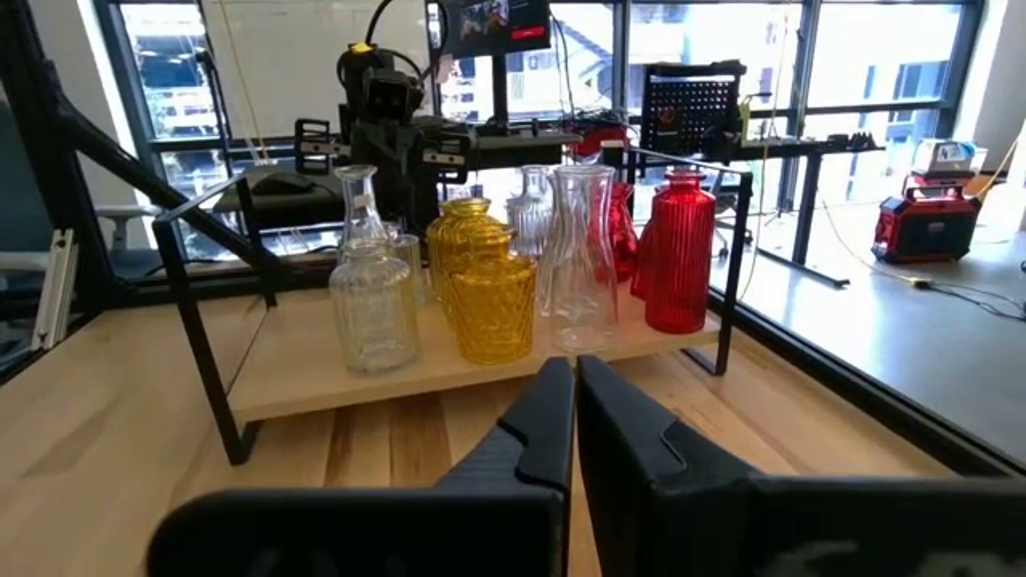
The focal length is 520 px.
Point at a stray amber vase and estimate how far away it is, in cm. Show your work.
Position in the image: (492, 287)
Edges: (494, 258), (494, 363)
Size in the image = 363 − 258 = 105 px
Physical size ≈ 8.5 cm
Depth = focal length × physical size / size in the image = 520 × 8.5 / 105 = 42.1 cm
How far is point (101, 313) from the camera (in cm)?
65.2
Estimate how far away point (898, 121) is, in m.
3.753
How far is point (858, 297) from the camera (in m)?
2.972
